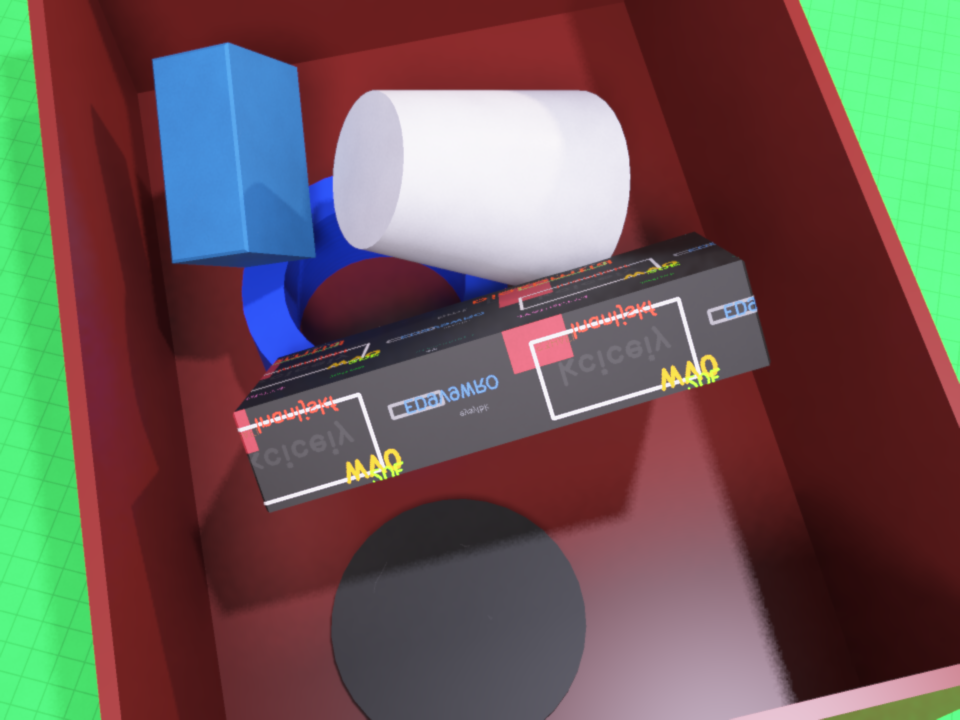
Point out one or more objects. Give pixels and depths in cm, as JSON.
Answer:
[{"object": "box", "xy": [500, 368], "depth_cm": 39.8}, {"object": "coaster", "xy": [458, 617], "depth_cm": 51.1}]

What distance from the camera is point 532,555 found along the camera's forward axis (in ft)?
1.709

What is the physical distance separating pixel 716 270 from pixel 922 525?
4.32 inches

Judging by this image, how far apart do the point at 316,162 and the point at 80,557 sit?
213 mm

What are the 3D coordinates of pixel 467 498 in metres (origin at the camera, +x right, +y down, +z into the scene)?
(-0.005, 0.059, 0.535)

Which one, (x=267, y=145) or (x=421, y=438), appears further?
(x=267, y=145)

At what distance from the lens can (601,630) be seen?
51.2 cm

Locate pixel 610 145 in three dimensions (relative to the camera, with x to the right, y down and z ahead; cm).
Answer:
(4.9, -8.0, 46.9)

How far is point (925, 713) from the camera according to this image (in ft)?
1.332

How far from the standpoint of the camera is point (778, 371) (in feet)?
1.714

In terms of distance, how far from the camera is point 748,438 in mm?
546

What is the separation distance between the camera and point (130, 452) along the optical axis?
1.384 ft

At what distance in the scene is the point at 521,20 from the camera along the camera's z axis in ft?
2.093

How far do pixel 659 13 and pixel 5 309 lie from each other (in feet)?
1.087

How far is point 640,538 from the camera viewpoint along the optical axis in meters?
0.528

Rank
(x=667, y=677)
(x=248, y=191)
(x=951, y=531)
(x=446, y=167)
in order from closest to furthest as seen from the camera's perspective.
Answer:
(x=951, y=531) < (x=446, y=167) < (x=248, y=191) < (x=667, y=677)

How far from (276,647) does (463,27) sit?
1.043ft

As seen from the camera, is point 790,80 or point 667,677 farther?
point 667,677
